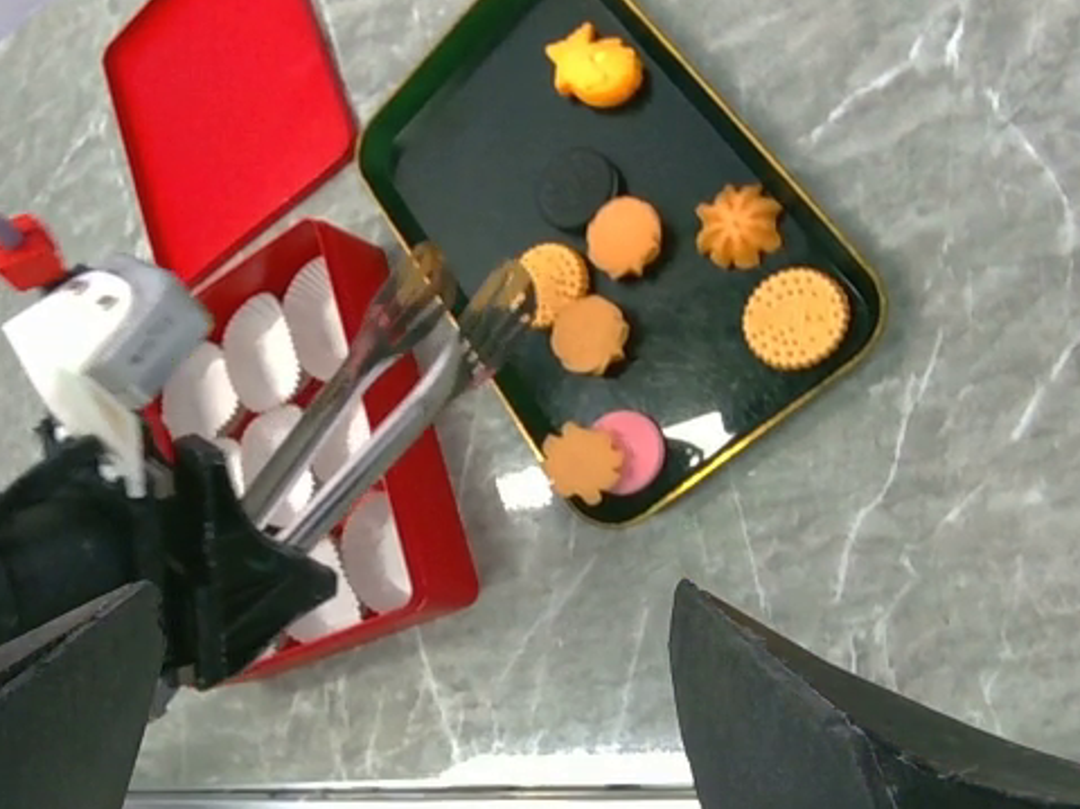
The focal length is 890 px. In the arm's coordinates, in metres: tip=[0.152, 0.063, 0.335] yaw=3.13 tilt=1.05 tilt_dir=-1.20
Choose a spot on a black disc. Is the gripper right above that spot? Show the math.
Black disc: pixel (582, 181)
Going straight down, the gripper lands at: (817, 569)
Gap right in the image ~ -0.116 m
Gap up in the image ~ 0.216 m
Image right, in the arm's axes = (cos(yaw), sin(yaw)) = (cos(3.13), sin(3.13)) = (-1.000, 0.012)
Image up, in the arm's axes = (-sin(yaw), cos(yaw)) = (-0.012, -1.000)
Move = gap right * image right + gap up * image up = -0.116 * (-1.000, 0.012) + 0.216 * (-0.012, -1.000) = (0.113, -0.217) m
Goal = tip + move = (0.152, 0.063) + (0.113, -0.217) = (0.265, -0.154) m
Length of the move = sqrt(0.113**2 + (-0.217)**2) = 0.245 m
Lined up (within 0.02 m)? 0.245 >= 0.02, so no
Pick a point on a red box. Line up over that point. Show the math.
Red box: pixel (420, 496)
Going straight down, the gripper lands at: (817, 569)
Gap right in the image ~ -0.204 m
Gap up in the image ~ 0.041 m
Image right, in the arm's axes = (cos(yaw), sin(yaw)) = (cos(3.13), sin(3.13)) = (-1.000, 0.012)
Image up, in the arm's axes = (-sin(yaw), cos(yaw)) = (-0.012, -1.000)
Move = gap right * image right + gap up * image up = -0.204 * (-1.000, 0.012) + 0.041 * (-0.012, -1.000) = (0.204, -0.043) m
Goal = tip + move = (0.152, 0.063) + (0.204, -0.043) = (0.356, 0.020) m
Length of the move = sqrt(0.204**2 + (-0.043)**2) = 0.208 m
Lined up already (within 0.02 m)? 0.208 >= 0.02, so no
